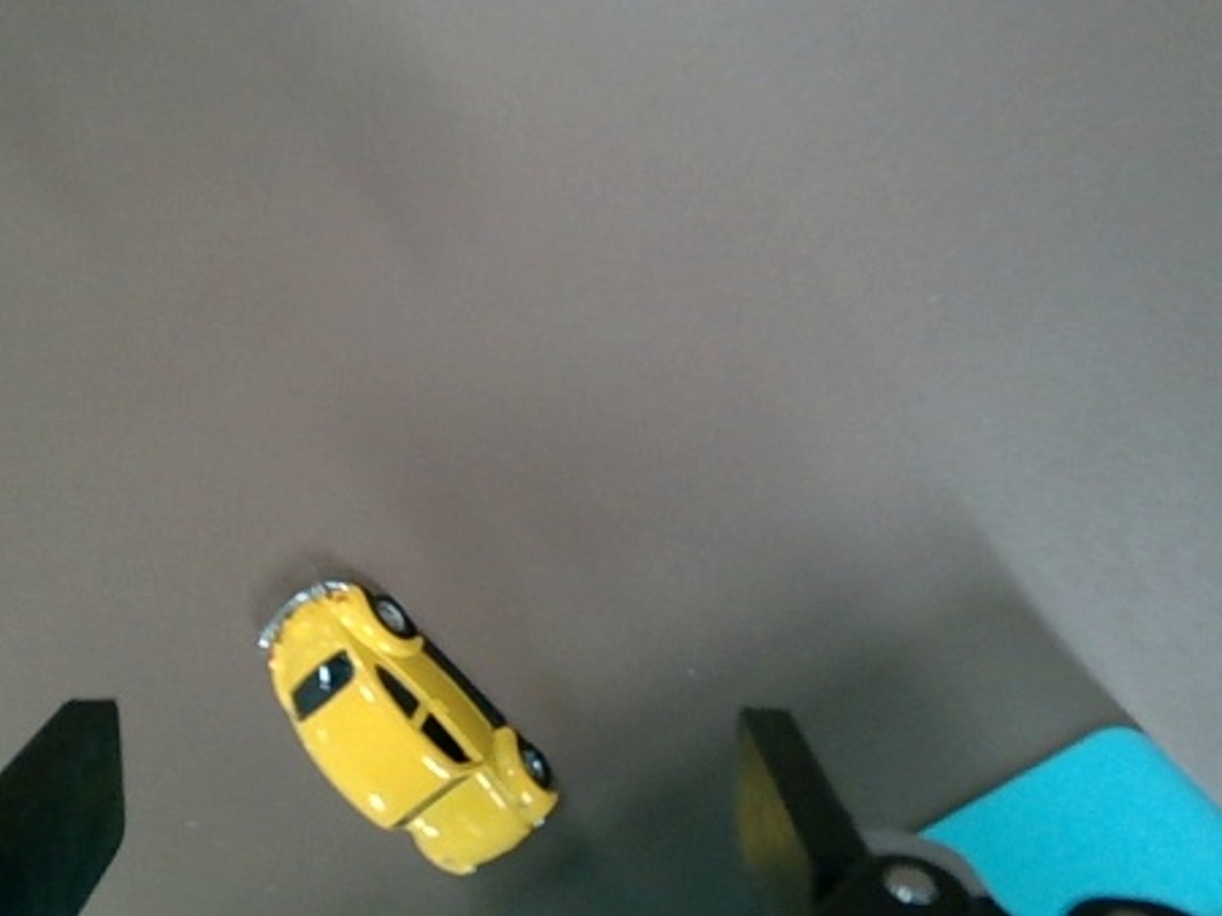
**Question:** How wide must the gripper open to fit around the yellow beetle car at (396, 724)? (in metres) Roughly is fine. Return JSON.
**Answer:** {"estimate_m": 0.05}

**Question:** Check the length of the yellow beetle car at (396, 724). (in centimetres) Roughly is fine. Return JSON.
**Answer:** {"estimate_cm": 11}

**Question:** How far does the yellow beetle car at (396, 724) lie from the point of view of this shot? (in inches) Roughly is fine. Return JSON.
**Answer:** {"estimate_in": 12}

